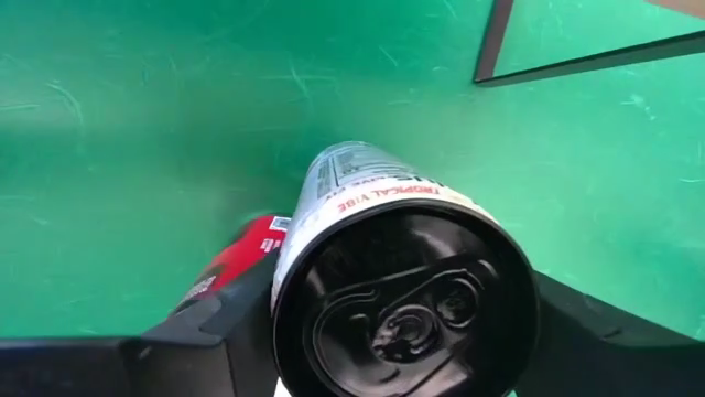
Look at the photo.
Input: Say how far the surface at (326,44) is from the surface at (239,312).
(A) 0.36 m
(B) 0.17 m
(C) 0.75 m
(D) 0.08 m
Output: B
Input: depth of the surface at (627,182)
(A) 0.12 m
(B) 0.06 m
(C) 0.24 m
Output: C
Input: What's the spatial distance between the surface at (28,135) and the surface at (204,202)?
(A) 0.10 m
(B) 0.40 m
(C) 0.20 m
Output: A
